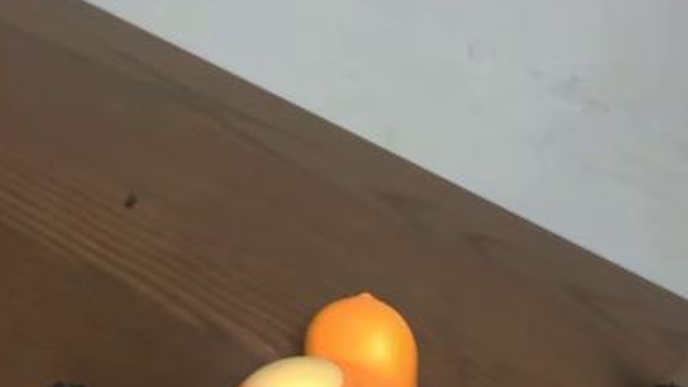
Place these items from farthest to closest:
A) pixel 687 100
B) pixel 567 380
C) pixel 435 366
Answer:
pixel 687 100, pixel 567 380, pixel 435 366

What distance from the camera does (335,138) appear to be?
611 mm

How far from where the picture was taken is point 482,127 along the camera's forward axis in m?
0.595

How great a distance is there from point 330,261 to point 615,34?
33.8 cm

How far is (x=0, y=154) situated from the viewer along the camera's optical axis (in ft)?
1.278

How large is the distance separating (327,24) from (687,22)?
0.334 metres

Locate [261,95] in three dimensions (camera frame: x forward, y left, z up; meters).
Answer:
(0.630, 0.089, 0.105)

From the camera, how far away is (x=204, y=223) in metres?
0.409

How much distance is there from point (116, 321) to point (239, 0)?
40.3cm

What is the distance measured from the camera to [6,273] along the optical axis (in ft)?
1.012

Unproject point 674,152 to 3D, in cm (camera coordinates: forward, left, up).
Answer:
(55.5, -32.2, 4.0)

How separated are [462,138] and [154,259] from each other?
1.176ft

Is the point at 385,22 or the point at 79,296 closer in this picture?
the point at 79,296

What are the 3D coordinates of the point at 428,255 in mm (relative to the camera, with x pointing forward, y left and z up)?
(486, -72, -53)

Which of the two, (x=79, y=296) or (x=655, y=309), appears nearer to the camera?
(x=79, y=296)

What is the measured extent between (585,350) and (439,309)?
133 mm

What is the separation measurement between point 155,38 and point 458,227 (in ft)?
1.284

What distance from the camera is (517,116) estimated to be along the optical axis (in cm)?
58.0

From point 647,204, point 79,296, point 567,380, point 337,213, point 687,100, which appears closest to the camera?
point 79,296

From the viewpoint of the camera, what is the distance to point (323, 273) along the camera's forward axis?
41.3cm

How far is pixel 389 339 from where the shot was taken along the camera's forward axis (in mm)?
286

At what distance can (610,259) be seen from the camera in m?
0.618

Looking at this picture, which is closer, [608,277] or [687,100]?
[687,100]
